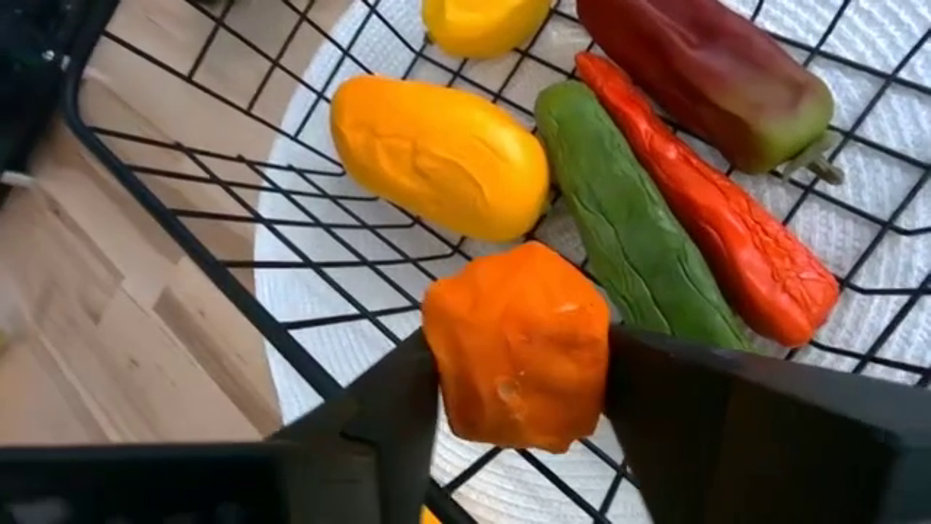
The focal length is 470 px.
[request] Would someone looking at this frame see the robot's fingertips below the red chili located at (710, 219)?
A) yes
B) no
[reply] A
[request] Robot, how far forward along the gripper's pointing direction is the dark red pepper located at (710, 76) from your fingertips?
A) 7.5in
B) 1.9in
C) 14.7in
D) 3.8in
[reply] D
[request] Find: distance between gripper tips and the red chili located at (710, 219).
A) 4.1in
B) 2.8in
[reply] A
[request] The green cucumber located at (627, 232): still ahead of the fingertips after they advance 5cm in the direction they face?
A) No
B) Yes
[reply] B
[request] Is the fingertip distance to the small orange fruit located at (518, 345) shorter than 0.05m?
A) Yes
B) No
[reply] A
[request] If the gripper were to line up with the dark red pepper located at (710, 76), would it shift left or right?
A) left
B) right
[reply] B
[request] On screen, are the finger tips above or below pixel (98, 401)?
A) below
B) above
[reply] B
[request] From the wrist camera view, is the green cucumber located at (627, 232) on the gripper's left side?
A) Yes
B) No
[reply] B
